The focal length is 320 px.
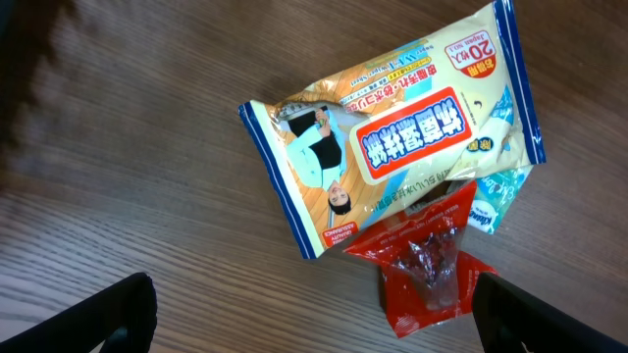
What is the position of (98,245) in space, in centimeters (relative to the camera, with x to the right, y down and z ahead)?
(-18.2, 5.7, 26.5)

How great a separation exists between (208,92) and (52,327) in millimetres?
214

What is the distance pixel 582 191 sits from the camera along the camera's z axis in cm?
32.6

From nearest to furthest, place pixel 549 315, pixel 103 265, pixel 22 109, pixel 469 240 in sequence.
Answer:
1. pixel 549 315
2. pixel 22 109
3. pixel 103 265
4. pixel 469 240

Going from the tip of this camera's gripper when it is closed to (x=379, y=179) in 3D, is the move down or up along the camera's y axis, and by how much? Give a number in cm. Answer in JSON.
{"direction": "up", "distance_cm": 3.2}

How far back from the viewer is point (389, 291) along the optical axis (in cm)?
30.1

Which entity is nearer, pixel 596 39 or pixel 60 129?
pixel 60 129

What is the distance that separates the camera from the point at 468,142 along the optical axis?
0.802ft

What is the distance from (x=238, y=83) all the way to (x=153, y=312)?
19.5 centimetres

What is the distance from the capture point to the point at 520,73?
25.0 centimetres

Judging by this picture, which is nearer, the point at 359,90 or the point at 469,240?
the point at 359,90

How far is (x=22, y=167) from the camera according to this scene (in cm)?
24.3

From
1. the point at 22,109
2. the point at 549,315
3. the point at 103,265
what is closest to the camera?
the point at 549,315

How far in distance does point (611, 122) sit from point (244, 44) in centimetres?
35.8

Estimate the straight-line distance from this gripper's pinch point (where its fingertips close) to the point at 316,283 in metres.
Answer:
0.22

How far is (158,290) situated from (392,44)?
294mm

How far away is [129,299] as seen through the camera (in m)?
0.08

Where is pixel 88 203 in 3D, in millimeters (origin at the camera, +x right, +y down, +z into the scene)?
(-183, 21, 256)

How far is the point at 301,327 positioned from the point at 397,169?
0.18 metres

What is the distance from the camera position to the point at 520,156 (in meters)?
0.26

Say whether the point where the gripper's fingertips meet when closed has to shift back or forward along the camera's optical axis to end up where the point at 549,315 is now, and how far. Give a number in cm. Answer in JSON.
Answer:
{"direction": "back", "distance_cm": 2.8}

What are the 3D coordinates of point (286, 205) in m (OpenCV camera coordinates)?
(-0.023, 0.022, 0.254)

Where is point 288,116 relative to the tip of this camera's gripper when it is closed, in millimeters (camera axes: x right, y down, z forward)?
(-17, -77, 130)

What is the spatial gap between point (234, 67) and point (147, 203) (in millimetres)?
133

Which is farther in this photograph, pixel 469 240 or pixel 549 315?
pixel 469 240

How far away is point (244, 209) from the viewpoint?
0.28 meters

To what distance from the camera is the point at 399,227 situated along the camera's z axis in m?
0.24
